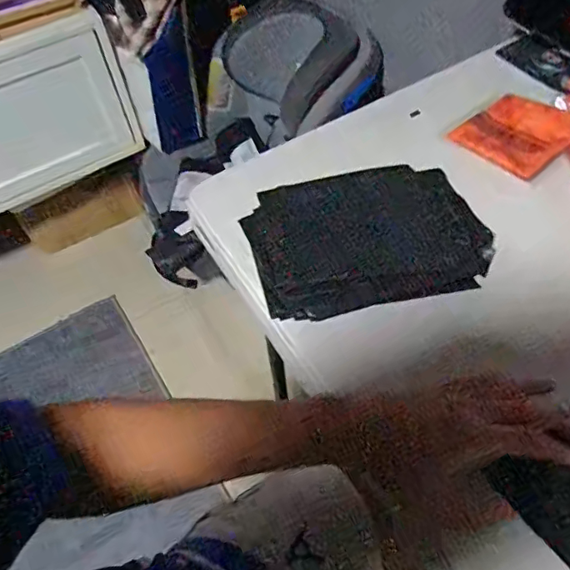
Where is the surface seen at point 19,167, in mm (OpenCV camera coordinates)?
(-625, -278, 1278)

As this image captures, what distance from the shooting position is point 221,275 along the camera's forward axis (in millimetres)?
1447

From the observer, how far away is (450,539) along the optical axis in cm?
47.9

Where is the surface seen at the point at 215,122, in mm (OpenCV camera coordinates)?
(-182, -427, 1423)

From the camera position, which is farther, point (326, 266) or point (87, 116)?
point (87, 116)

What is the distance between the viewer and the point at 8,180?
4.175ft

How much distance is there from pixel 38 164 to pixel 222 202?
0.448 meters

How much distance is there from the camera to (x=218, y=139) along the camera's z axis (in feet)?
4.781

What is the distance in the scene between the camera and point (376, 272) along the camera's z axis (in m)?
0.568

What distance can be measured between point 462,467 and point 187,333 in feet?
3.856

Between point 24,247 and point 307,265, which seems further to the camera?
point 24,247

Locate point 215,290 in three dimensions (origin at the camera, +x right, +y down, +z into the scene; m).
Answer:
(-0.190, 0.015, 1.483)

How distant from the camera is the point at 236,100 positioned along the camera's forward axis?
1373 mm

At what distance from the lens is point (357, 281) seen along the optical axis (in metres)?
0.565

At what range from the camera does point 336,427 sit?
0.466m

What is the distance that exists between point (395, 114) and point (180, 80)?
2.381 ft

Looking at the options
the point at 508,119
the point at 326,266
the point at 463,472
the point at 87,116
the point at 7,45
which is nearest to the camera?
the point at 463,472

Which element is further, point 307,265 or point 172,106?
point 172,106

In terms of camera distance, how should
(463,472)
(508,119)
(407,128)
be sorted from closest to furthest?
(463,472) < (508,119) < (407,128)

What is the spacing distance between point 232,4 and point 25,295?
1.034m

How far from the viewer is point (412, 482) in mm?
484

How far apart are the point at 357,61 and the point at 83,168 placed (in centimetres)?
72.6

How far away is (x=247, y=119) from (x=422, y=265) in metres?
0.967
